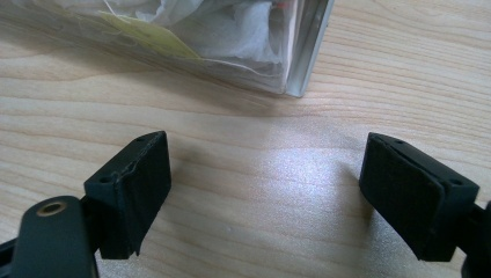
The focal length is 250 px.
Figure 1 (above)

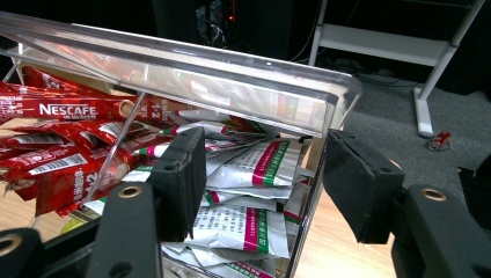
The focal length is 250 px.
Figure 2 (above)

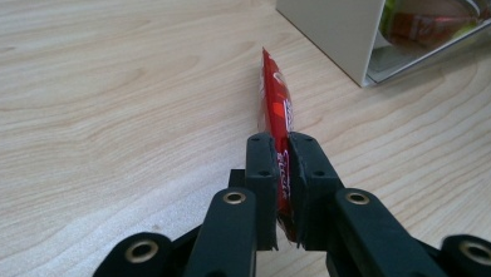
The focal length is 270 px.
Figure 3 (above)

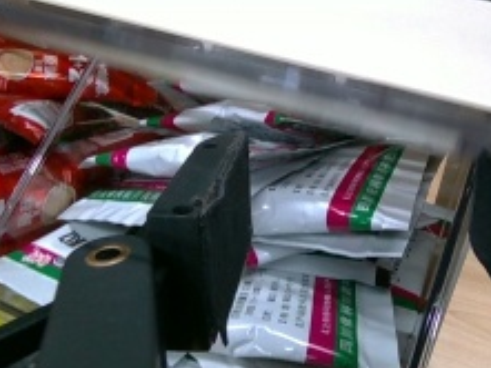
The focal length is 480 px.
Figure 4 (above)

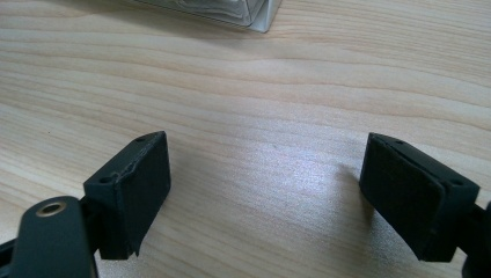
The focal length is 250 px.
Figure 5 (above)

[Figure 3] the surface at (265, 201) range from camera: 8 cm
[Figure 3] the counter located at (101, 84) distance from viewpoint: 19 cm
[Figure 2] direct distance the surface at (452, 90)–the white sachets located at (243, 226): 217 cm
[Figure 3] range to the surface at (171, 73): 20 cm
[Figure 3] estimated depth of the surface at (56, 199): 14 cm
